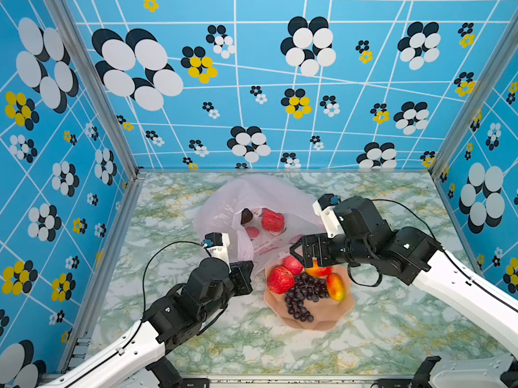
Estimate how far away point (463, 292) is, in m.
0.451
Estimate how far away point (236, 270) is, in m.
0.667
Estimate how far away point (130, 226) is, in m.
1.072
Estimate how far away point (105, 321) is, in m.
0.872
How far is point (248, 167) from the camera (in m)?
1.271
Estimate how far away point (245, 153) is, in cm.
121.8
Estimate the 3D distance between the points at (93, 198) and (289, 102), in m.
0.709
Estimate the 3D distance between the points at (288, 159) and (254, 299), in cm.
57.1
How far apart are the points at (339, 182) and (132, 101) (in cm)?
78.2
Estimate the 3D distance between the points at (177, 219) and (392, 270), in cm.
78.4
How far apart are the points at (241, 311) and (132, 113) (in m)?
0.743
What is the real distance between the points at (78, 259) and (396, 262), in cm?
87.9
